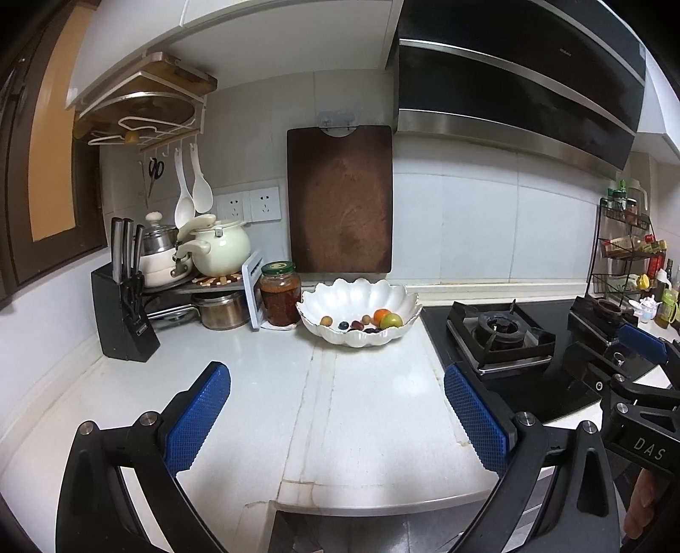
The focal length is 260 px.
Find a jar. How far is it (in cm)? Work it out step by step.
Location: (279, 294)
Opposite edges: (261, 298), (300, 289)
Size in the image = √((300 - 261)² + (298 - 289)²) = 40 px
Physical size ≈ 9.6 cm
Depth = focal length · physical size / size in the image = 260 · 9.6 / 40 = 62.4 cm
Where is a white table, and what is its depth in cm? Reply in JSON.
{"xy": [298, 404], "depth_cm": 39.4}
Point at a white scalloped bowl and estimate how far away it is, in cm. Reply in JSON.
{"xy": [359, 303], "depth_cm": 70.0}
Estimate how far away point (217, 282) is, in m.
0.577
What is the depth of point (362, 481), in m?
0.259
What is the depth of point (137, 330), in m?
0.468
